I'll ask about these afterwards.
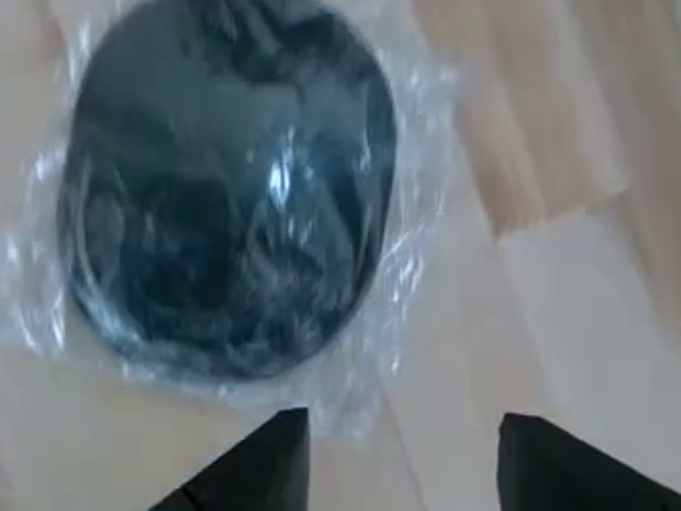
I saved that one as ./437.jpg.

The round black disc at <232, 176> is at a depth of 15.4 cm.
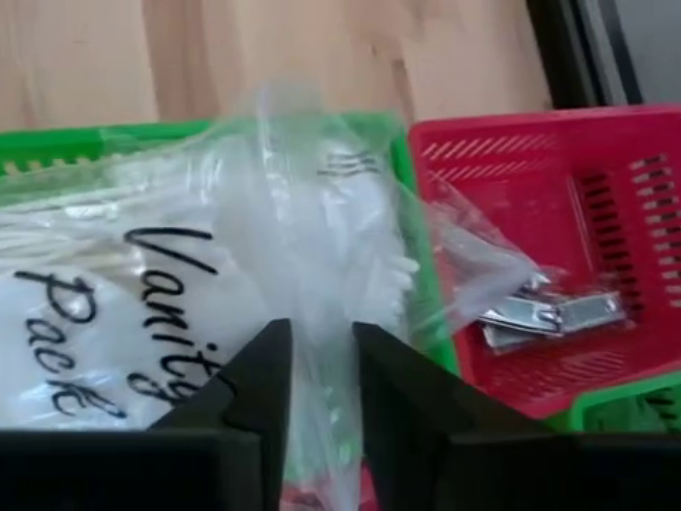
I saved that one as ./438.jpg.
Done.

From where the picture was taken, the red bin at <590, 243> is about 25.4 cm away.
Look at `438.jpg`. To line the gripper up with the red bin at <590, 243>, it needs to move 16.2 cm right.
